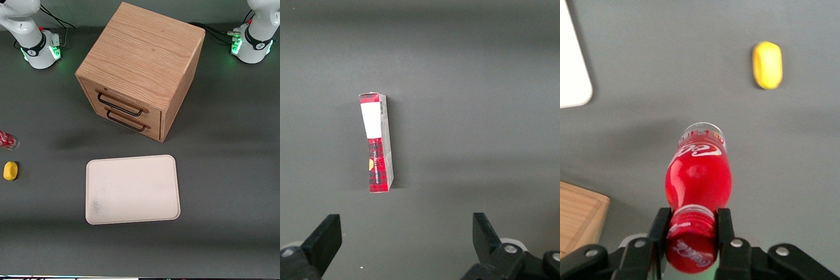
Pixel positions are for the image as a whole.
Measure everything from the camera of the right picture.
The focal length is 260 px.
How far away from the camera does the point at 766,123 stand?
0.525 metres

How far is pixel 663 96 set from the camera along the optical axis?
0.507 m

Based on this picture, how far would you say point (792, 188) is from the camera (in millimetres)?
586

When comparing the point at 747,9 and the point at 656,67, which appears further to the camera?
the point at 656,67

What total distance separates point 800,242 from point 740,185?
0.758ft

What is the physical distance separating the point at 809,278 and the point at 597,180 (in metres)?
0.565

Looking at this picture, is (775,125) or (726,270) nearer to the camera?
(726,270)

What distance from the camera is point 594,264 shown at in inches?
4.00

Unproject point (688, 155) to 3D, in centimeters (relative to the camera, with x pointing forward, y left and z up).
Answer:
(20.0, 0.9, -1.1)

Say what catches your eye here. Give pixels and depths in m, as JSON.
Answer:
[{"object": "bottle", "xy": [698, 169], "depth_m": 0.182}]

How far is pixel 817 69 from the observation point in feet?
1.580

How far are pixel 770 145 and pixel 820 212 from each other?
22.2 centimetres

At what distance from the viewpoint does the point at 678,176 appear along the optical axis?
0.182 m

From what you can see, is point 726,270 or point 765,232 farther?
point 765,232

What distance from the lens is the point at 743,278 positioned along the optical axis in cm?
7.9

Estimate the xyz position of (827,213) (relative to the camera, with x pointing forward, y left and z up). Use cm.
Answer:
(61.2, -30.2, -17.2)

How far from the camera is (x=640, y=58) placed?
479 mm

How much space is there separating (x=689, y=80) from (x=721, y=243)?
411mm
